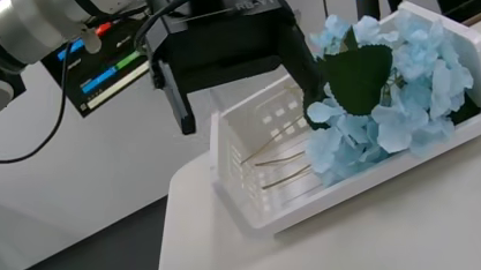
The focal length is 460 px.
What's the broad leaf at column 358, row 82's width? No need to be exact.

6 cm

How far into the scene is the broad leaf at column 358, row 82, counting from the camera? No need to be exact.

50 cm

